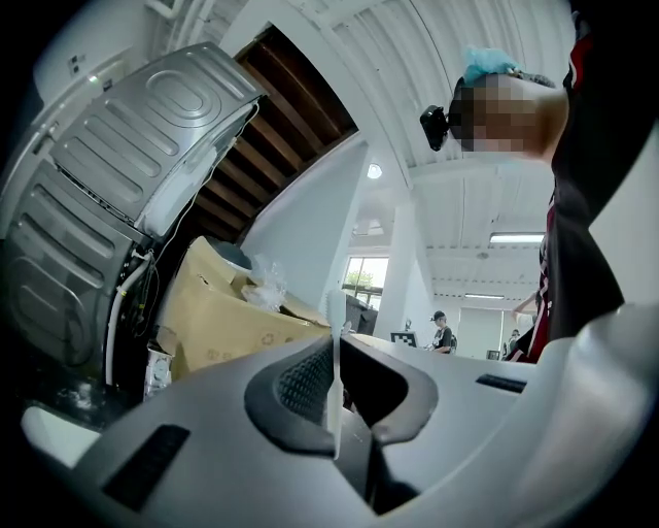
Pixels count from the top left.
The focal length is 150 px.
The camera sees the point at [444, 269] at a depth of 3.390 m.
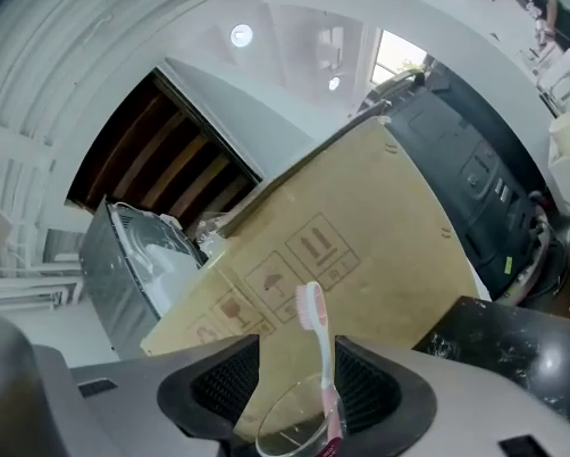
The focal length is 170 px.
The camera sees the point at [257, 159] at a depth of 1.605 m.
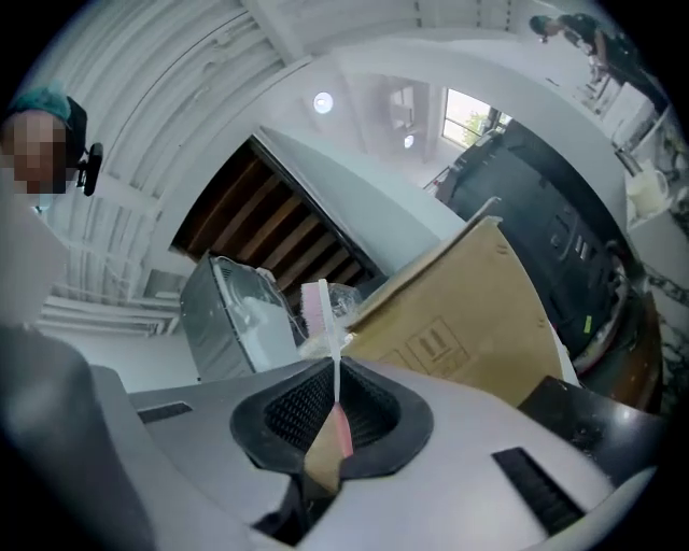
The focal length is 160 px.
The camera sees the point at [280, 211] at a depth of 1.534 m.
